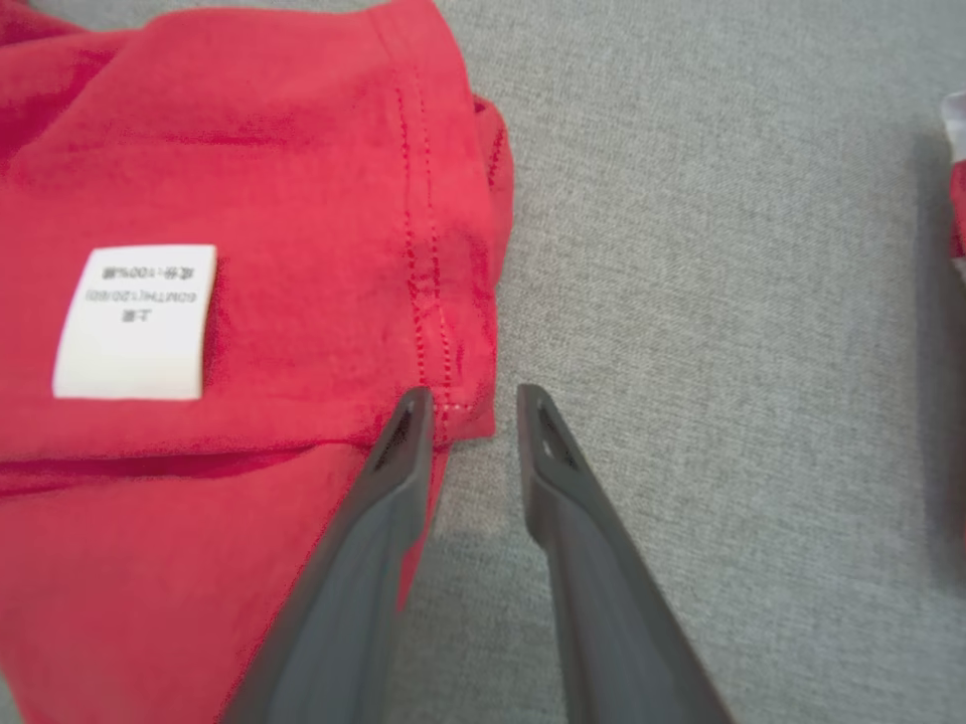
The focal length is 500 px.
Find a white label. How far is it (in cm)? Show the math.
Pixel: (131, 343)
Endpoints: (132, 398), (136, 247)
Size in pixels = sqrt((136 - 132)^2 + (398 - 247)^2) = 151 px
Actual size ≈ 2.9 cm
Distance = focal length * actual size / size in pixels = 500 * 2.9 / 151 = 9.6 cm
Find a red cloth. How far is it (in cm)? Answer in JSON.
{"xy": [279, 137], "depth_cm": 10.8}
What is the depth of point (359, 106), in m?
0.11
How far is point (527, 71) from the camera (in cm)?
15.8
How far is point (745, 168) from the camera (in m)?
0.15
